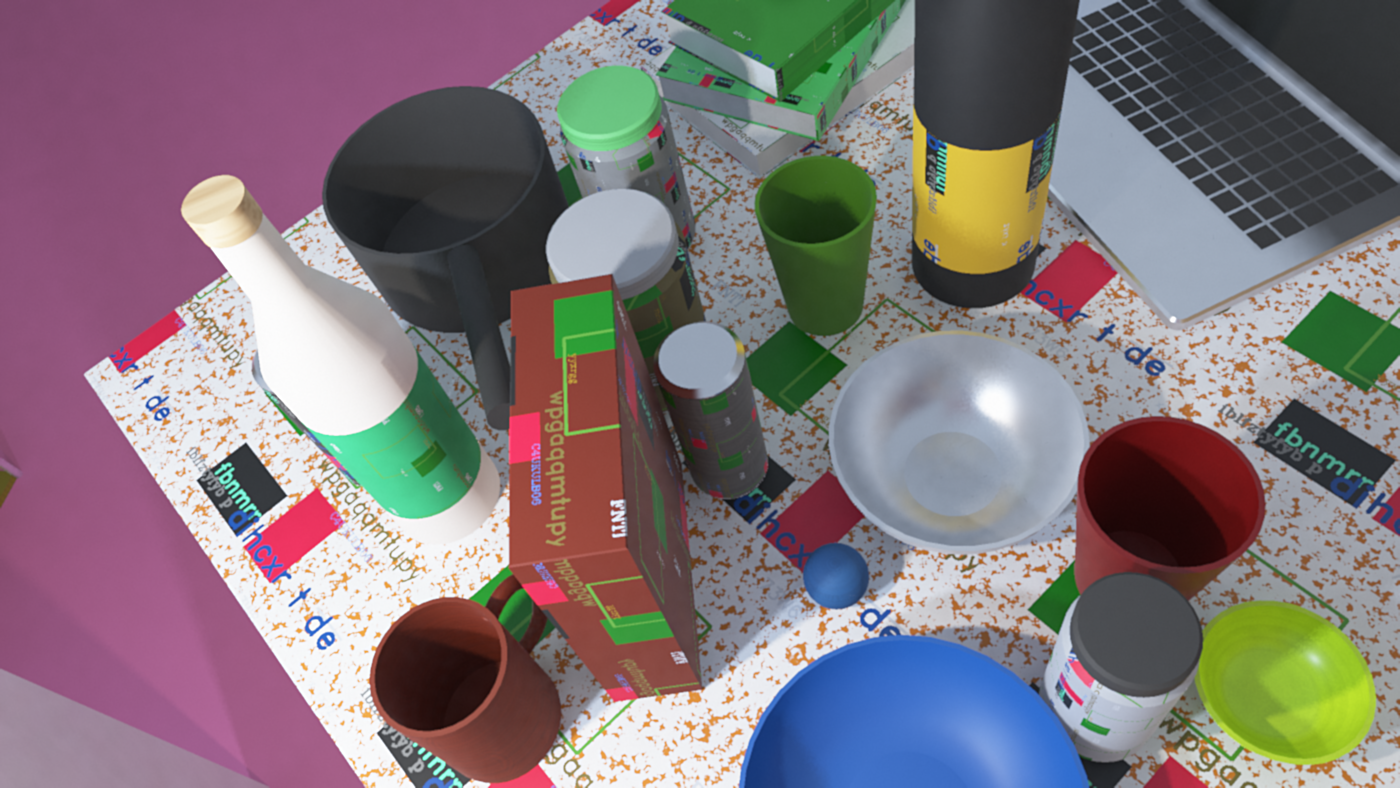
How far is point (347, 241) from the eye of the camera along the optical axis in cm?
75.0

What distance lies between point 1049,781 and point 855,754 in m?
0.104

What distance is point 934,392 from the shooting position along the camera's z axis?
0.698m

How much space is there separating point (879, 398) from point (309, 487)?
0.408 meters

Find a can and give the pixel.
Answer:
(712, 408)

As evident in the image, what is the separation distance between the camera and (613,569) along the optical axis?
477 millimetres

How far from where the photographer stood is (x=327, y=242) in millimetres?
888

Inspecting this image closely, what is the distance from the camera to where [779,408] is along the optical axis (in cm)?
73.1

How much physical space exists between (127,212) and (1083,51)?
187.0cm

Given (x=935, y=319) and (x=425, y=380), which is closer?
(x=425, y=380)

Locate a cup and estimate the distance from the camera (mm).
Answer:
[815, 217], 736 mm

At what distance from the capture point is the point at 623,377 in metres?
0.527

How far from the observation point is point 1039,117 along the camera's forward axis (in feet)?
1.987

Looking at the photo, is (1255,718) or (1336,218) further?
(1336,218)

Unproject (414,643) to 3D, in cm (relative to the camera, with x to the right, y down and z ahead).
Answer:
(-16.0, 14.0, 59.4)

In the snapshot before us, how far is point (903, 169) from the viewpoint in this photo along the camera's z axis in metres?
0.829

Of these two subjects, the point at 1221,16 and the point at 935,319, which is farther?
the point at 1221,16

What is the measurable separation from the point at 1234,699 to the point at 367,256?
0.614 metres

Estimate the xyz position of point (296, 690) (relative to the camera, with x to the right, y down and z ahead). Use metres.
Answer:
(-0.560, 0.412, 1.469)
